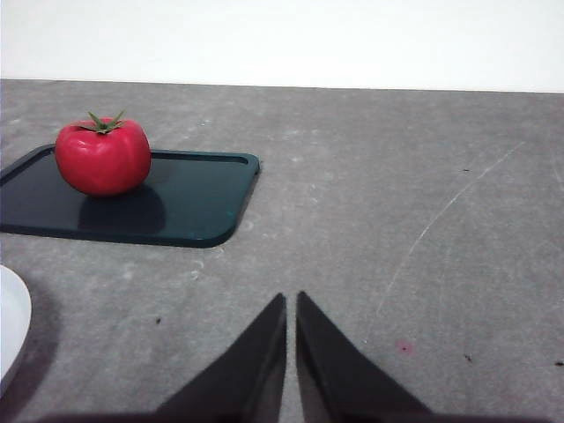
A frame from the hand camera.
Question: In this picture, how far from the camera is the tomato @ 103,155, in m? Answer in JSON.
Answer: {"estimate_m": 0.349}

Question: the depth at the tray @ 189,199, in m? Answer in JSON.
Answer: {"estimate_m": 0.383}

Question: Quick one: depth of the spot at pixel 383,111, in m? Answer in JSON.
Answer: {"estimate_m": 0.596}

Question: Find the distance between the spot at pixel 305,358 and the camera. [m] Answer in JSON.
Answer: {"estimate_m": 0.098}

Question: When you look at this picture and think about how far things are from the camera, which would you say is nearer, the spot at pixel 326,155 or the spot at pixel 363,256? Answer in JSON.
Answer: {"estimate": "spot at pixel 363,256"}

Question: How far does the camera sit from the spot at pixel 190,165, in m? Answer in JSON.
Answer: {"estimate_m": 0.443}

